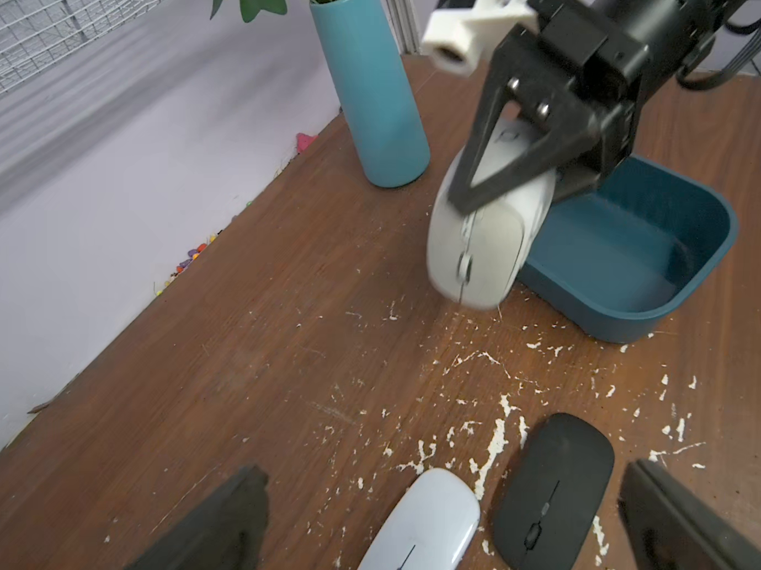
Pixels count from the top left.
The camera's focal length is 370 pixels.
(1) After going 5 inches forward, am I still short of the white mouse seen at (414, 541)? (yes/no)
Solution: No
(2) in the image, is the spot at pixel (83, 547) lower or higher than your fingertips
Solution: Lower
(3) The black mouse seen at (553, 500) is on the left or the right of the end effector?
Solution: right
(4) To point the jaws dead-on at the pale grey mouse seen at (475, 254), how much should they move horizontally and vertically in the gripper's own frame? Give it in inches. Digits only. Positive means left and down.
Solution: -0.8, -0.2
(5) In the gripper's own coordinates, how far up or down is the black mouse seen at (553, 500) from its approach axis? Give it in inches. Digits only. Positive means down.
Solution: 6.5
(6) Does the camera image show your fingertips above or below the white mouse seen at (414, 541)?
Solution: Above
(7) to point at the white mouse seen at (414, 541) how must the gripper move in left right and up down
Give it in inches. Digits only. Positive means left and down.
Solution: 0.6, 7.5
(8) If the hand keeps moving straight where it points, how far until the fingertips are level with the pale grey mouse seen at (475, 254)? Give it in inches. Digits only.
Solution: 4.7
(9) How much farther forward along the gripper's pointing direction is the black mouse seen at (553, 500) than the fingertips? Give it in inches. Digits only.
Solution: 4.0
